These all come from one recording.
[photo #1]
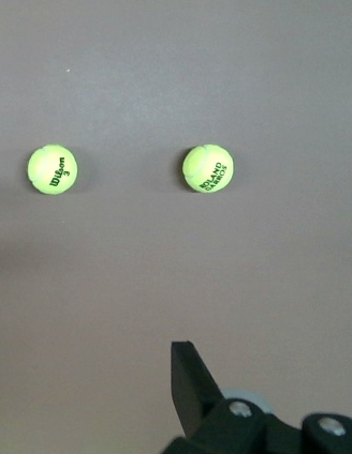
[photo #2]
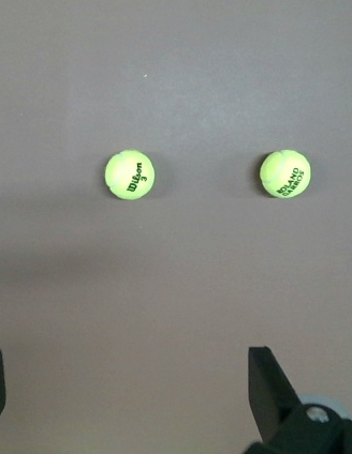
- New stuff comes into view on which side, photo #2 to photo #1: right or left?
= right
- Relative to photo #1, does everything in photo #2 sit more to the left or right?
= right
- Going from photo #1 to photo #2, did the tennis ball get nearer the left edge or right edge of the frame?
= right edge
